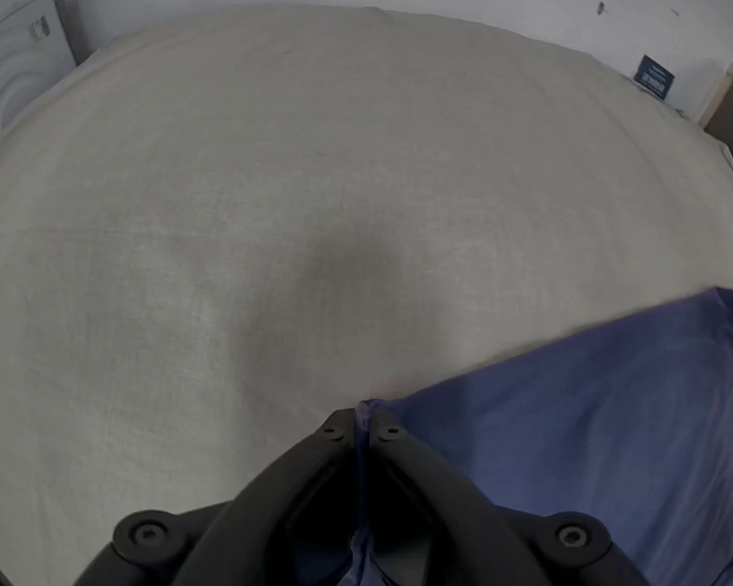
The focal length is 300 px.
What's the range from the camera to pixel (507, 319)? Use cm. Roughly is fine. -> 14 cm.
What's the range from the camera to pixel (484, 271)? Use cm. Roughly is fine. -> 15 cm.
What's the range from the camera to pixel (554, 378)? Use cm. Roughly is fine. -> 13 cm.
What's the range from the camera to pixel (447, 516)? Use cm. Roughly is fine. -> 5 cm.
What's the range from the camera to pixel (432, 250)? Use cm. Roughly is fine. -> 16 cm.
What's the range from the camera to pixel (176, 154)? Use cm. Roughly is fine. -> 18 cm.
